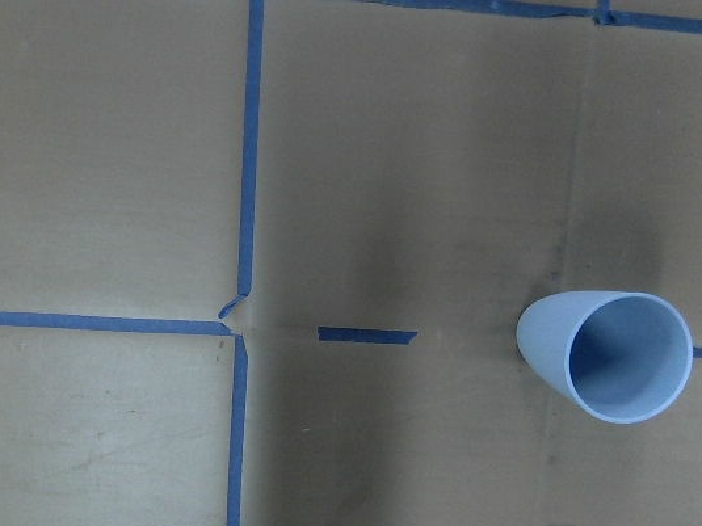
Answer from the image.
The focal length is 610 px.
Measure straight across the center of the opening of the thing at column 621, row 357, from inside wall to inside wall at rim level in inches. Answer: about 3.0 in
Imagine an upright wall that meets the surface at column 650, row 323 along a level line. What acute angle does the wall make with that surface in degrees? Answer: about 10°
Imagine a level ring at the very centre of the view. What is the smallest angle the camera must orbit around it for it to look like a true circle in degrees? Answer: about 7°
